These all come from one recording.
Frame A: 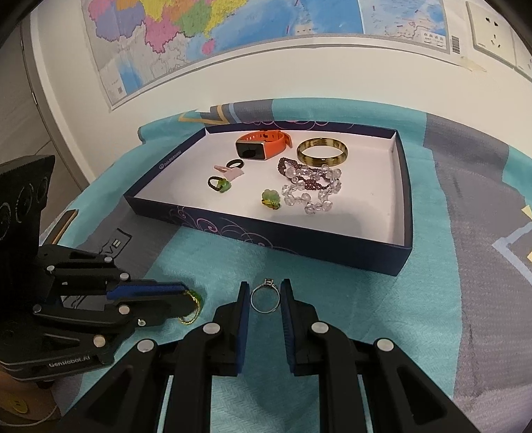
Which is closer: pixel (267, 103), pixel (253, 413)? pixel (253, 413)
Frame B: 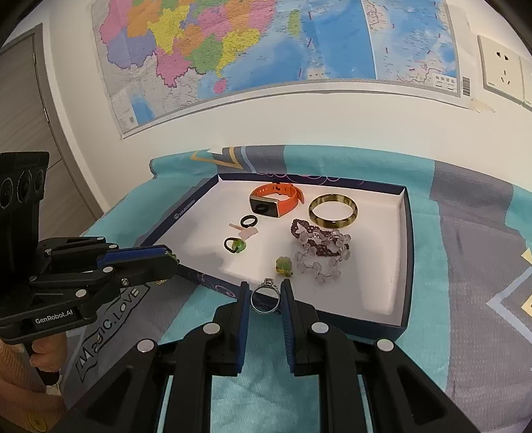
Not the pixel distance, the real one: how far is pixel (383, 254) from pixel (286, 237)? 11.0 cm
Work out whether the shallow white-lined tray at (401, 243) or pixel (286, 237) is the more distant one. pixel (286, 237)
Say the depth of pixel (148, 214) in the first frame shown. 22.9 cm
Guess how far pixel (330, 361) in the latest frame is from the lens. 5.6 cm
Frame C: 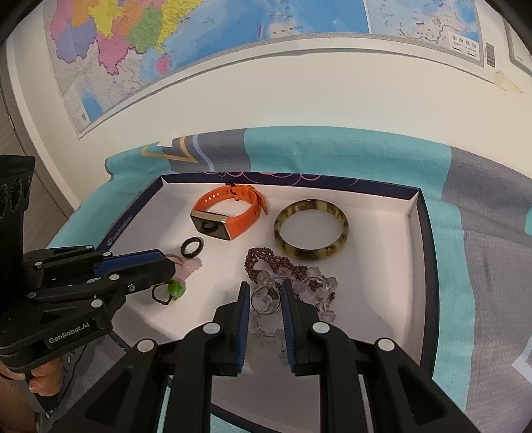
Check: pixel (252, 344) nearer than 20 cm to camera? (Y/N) Y
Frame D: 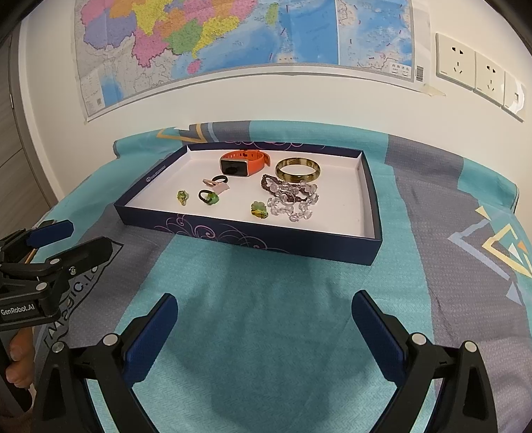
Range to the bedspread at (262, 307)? 14.8 cm
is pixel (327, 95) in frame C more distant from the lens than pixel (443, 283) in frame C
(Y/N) Y
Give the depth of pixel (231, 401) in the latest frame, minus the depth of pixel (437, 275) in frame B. -6.3 cm
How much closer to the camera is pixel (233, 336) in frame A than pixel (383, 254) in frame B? 12.3 cm
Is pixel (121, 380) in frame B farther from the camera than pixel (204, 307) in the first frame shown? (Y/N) N
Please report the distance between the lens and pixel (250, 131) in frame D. 38.6 cm
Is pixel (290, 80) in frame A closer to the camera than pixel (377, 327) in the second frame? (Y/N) N
